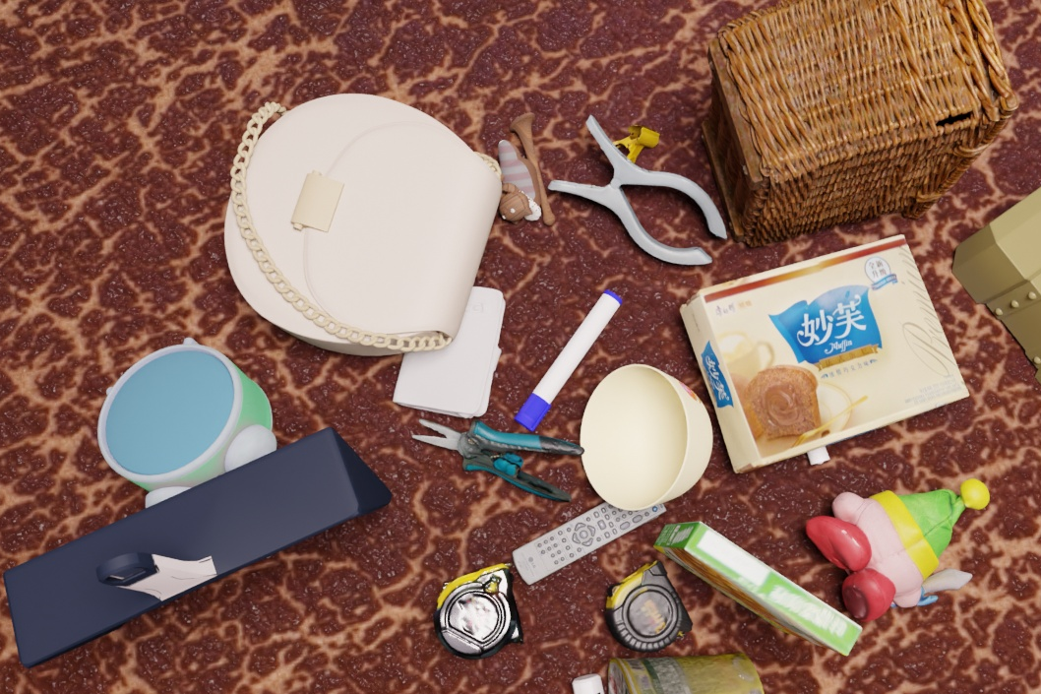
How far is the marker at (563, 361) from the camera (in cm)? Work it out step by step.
Edge pixels: (615, 292), (522, 426)
True span parallel to the image plane ≈ 14.4 cm
Span in pixels = sqrt((615 - 522)^2 + (426 - 292)^2) = 163 px
Focal length ≈ 900 px
Depth = focal length * true span / span in pixels = 900 * 14.4 / 163 = 79.5 cm
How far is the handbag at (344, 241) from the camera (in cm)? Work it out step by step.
Edge pixels: (225, 220), (494, 220)
True span parallel to the image plane ≈ 22.9 cm
Span in pixels = 494 - 225 = 269 px
Depth = focal length * true span / span in pixels = 900 * 22.9 / 269 = 76.6 cm
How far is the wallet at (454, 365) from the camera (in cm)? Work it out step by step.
Edge pixels: (476, 287), (445, 414)
True span parallel to the image plane ≈ 11.6 cm
Span in pixels = sqrt((476 - 445)^2 + (414 - 287)^2) = 131 px
Depth = focal length * true span / span in pixels = 900 * 11.6 / 131 = 79.7 cm
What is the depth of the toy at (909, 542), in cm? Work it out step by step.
Edge pixels: (806, 532), (990, 497)
True span parallel to the image plane ≈ 15.5 cm
Span in pixels = sqrt((990 - 806)^2 + (532 - 497)^2) = 187 px
Depth = focal length * true span / span in pixels = 900 * 15.5 / 187 = 74.6 cm
